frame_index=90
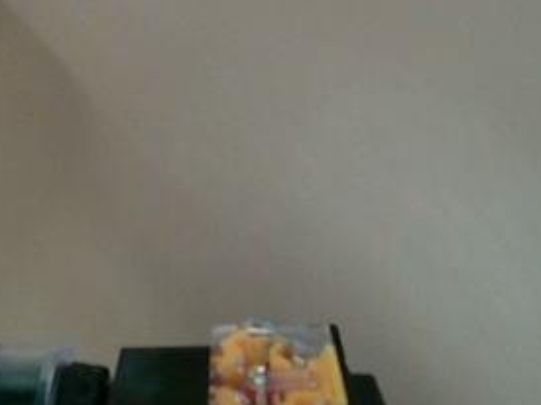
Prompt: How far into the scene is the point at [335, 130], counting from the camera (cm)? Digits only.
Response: 49.1

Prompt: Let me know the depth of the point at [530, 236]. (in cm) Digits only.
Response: 46.1

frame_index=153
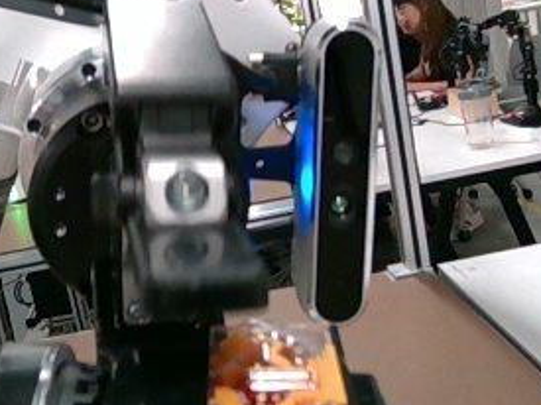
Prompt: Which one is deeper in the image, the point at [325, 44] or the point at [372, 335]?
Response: point at [372, 335]

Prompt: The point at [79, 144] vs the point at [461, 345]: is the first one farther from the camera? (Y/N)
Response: N

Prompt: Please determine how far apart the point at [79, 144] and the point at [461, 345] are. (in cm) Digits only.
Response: 94.7

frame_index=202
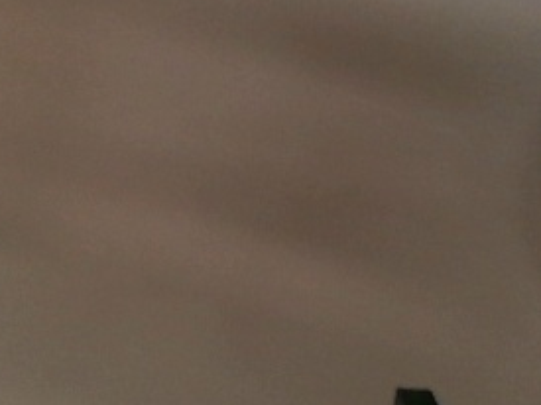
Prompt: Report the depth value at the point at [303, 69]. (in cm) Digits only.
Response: 40.2

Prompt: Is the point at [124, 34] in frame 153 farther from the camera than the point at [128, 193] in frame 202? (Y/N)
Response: N

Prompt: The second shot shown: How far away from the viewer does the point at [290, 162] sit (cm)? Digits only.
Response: 21.1

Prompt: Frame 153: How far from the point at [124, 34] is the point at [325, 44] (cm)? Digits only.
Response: 5.4

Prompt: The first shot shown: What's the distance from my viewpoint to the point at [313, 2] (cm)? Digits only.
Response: 50.4

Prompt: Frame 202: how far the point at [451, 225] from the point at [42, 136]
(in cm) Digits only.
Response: 23.9

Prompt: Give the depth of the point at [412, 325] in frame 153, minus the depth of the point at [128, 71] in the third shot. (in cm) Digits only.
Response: 73.3

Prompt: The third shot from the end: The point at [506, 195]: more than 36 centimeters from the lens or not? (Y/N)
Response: Y

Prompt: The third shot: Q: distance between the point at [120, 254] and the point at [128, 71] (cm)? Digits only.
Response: 11.3

